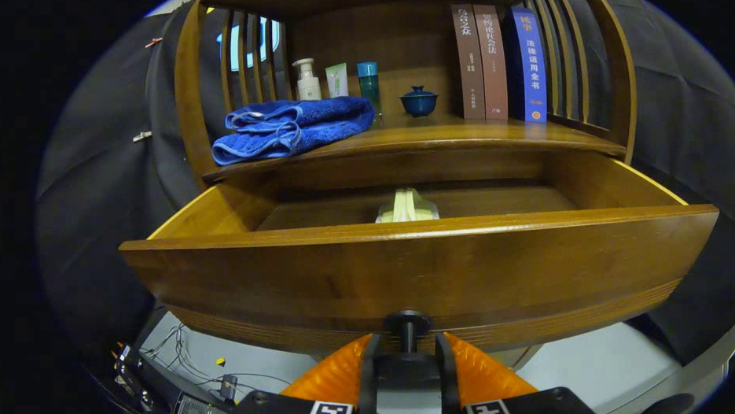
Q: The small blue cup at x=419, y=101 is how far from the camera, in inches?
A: 16.1 in
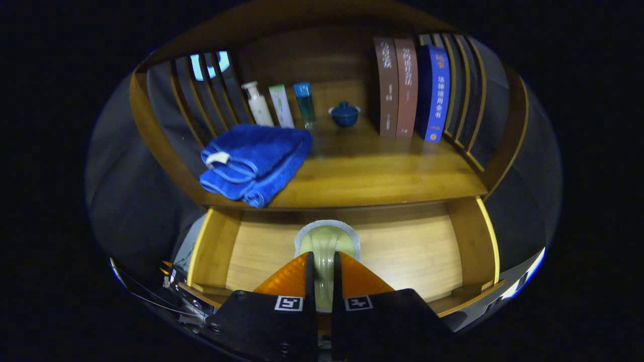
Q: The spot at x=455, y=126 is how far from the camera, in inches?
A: 9.7 in
